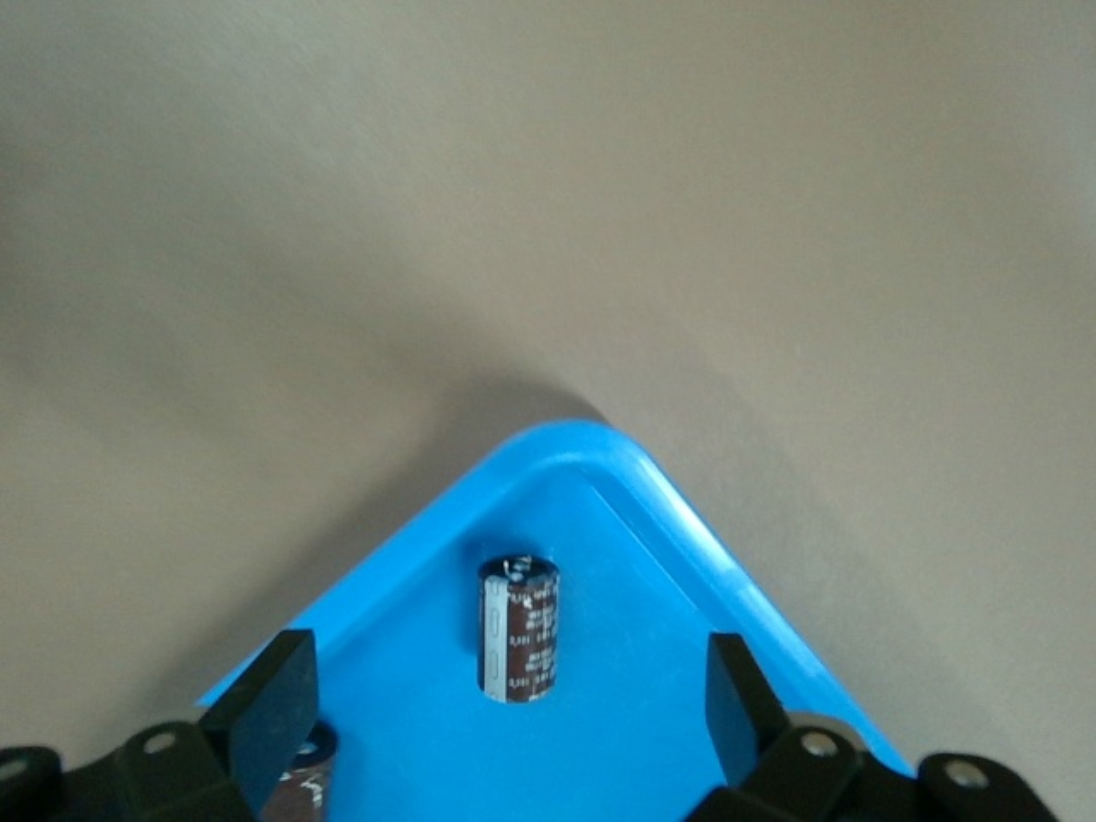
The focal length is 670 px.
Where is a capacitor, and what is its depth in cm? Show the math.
Pixel: (519, 586)
Endpoints: (517, 701), (520, 556)
Size in pixels = √((520 − 517)² + (701 − 556)²) = 145 px
Physical size ≈ 5.3 cm
Depth = focal length × physical size / size in pixels = 670 × 5.3 / 145 = 24.5 cm
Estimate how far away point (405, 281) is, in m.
0.240
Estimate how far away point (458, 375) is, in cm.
24.7
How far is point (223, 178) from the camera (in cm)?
23.0
